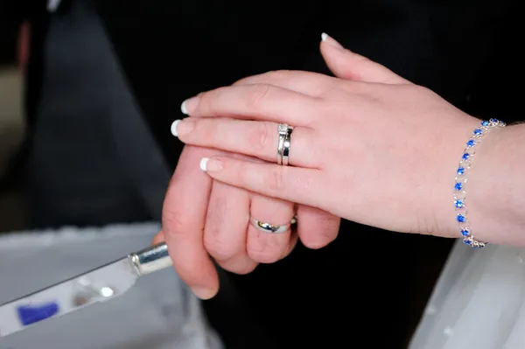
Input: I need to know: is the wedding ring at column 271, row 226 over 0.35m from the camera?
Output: Yes
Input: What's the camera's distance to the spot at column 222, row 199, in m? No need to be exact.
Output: Somewhere near 0.45m.
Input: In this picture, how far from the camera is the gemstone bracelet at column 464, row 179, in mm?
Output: Close to 400mm.
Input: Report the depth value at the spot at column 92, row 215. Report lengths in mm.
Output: 607mm.
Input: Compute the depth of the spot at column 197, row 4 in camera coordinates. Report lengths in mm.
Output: Its depth is about 575mm.
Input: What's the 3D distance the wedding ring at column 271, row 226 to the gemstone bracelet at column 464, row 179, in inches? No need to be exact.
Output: Roughly 4in.
